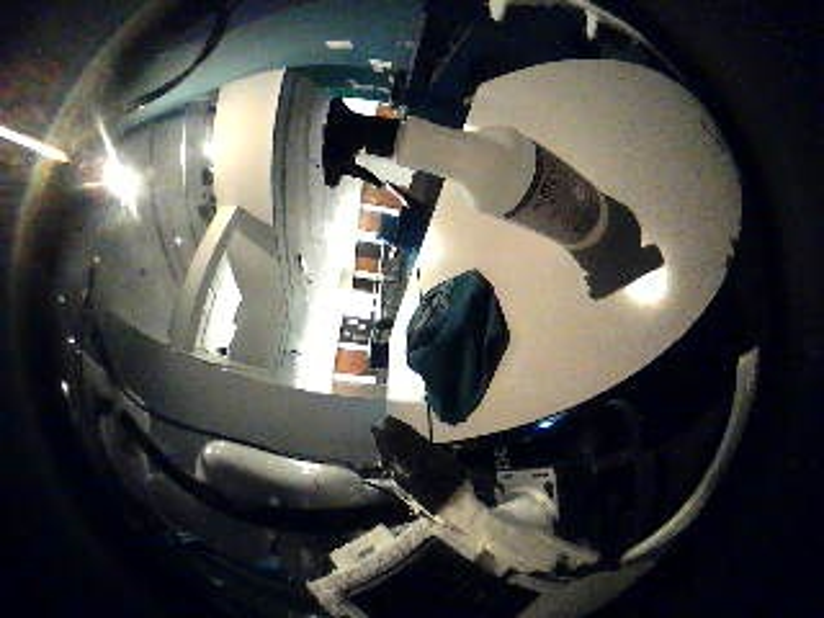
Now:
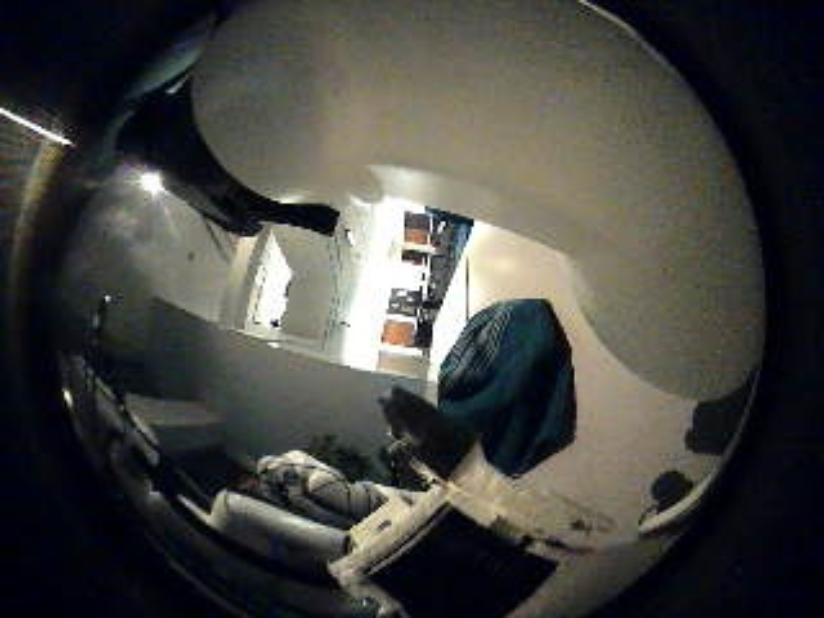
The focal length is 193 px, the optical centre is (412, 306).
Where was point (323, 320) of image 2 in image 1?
[273, 347]
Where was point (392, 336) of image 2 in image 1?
[345, 364]
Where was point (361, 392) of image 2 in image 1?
[320, 416]
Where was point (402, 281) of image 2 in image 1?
[354, 309]
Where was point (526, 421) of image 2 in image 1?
[474, 339]
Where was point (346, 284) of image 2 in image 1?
[297, 310]
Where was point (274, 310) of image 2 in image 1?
[222, 336]
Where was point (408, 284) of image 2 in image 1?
[359, 312]
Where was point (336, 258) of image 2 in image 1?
[287, 284]
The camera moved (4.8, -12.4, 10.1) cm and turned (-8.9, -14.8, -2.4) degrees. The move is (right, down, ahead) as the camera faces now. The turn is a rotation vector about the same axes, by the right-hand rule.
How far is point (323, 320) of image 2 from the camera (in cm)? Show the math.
Same point in image 1: (273, 347)
Lens distortion: too large to triangulate
Depth by eye ≈ 329.3 cm
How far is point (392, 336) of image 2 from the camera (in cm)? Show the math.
Same point in image 1: (345, 364)
Lens distortion: small
With the camera's turn undone = (345, 364) rotated by (8.9, 14.8, 2.4) degrees = (397, 329)
Shift in y = 329 − 336 = -7 px, too small to triangulate
Depth by eye ≈ 504.2 cm
